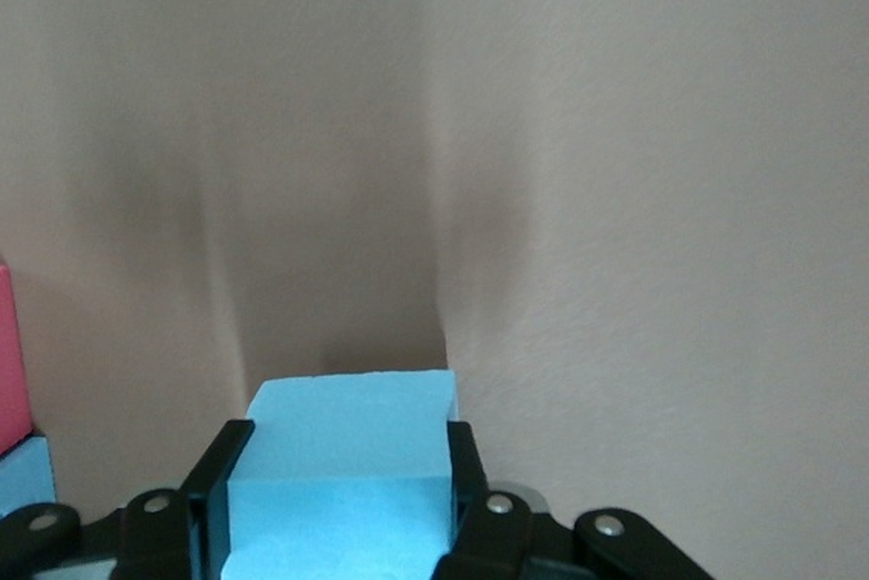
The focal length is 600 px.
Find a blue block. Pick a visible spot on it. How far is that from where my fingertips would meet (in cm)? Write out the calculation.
Where the fingertips would meet: pixel (346, 473), depth: about 16.4 cm
Blue block: pixel (339, 484), depth: about 12.7 cm
Ahead = object depth - fingertip depth = 12.7 - 16.4 = -3.7 cm
Right of the fingertips: about 0.1 cm
Down from the fingertips: about -1.2 cm
Total distance = sqrt(ahead^2 + right^2 + down^2) = sqrt((-3.7)^2 + 0.1^2 + (-1.2)^2) = 3.9 cm
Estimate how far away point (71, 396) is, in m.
0.208
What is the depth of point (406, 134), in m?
0.181
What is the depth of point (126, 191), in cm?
19.2
